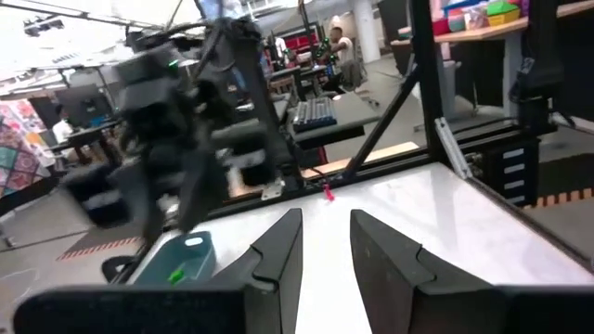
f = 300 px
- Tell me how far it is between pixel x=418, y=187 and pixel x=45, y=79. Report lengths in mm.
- It comes to 6098 mm.
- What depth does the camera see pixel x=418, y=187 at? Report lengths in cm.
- Depth: 63.5 cm.
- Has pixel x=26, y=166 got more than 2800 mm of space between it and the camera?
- Yes
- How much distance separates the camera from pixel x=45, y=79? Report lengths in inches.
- Looks like 185.6 in.
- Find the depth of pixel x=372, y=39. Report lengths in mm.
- Roughly 4952 mm from the viewpoint.
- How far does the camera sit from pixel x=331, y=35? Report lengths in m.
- Close to 4.750 m.
